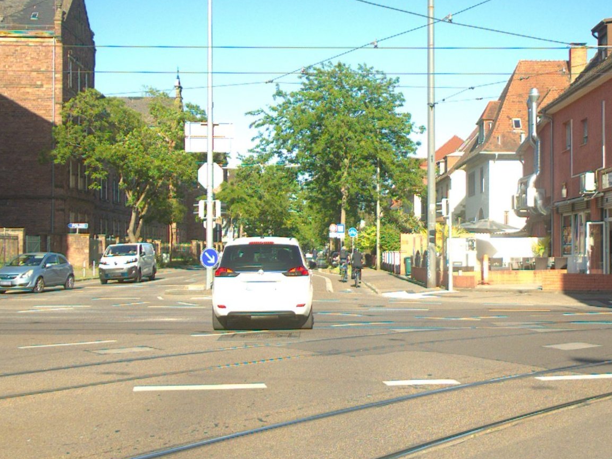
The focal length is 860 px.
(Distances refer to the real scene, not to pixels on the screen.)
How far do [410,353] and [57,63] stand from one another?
199 ft

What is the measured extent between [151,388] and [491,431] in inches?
149

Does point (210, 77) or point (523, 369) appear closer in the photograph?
point (523, 369)

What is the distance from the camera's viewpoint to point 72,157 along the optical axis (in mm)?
64936

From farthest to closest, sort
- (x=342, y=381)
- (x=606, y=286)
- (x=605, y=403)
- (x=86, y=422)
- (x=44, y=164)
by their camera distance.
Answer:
(x=44, y=164) → (x=606, y=286) → (x=342, y=381) → (x=605, y=403) → (x=86, y=422)

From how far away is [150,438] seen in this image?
7.02 meters

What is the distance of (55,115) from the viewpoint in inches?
2652

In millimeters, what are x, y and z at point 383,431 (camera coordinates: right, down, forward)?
(652, 1615, 7153)

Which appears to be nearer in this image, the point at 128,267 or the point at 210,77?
the point at 210,77

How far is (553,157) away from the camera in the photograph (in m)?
38.6

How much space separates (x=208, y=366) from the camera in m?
11.0

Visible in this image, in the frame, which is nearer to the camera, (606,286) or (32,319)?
(32,319)

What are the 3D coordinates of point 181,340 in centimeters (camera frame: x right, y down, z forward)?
(-201, 172, 1406)

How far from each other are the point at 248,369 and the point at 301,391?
1.61 metres

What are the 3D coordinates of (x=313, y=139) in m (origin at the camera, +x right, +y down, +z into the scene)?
(0.58, -6.54, 65.29)

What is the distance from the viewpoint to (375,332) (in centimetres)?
1528

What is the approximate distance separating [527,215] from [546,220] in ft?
14.9

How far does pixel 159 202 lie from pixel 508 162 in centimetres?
3302

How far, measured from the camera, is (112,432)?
23.6 ft

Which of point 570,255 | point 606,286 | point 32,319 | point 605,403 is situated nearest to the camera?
point 605,403

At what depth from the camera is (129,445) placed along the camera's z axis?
22.3ft

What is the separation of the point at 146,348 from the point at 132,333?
2.41 meters

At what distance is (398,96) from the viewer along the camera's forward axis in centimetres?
6492
